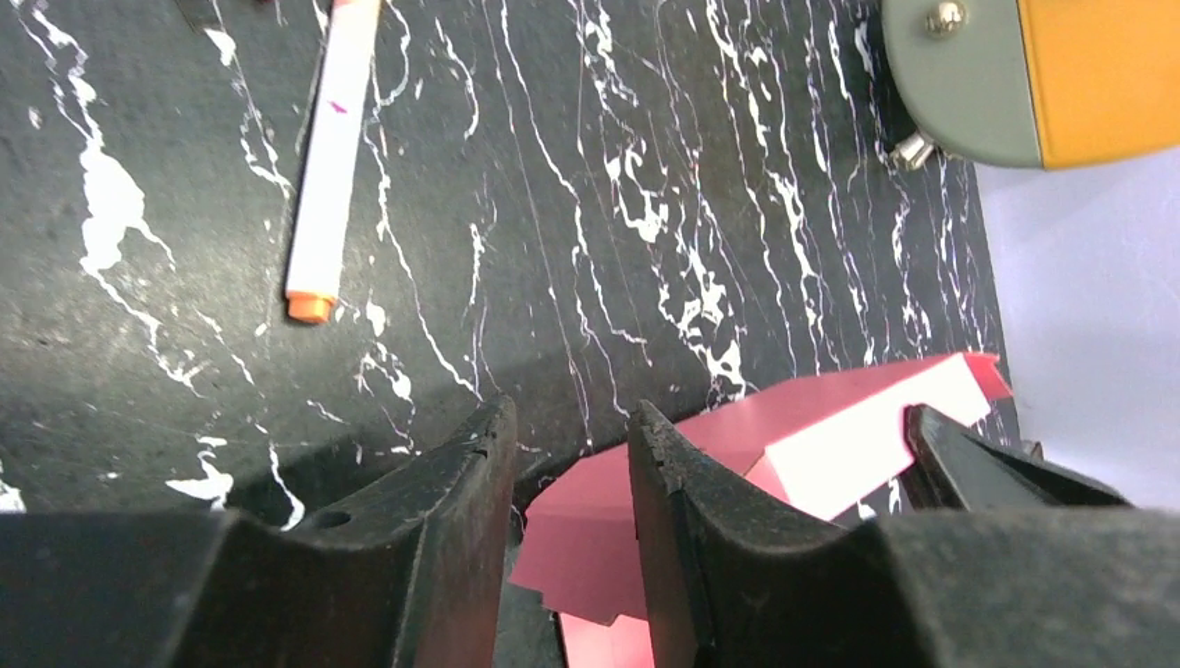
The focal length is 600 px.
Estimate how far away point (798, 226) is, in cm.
35.7
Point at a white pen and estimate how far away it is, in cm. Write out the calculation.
Pixel: (326, 191)
Endpoints: (307, 156), (355, 163)
Span in pixels = √((355 - 307)² + (163 - 156)²) = 49 px
True span ≈ 1.3 cm
Distance = focal length · true span / span in pixels = 600 · 1.3 / 49 = 15.9 cm
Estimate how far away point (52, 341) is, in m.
0.130
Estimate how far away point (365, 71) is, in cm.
17.3
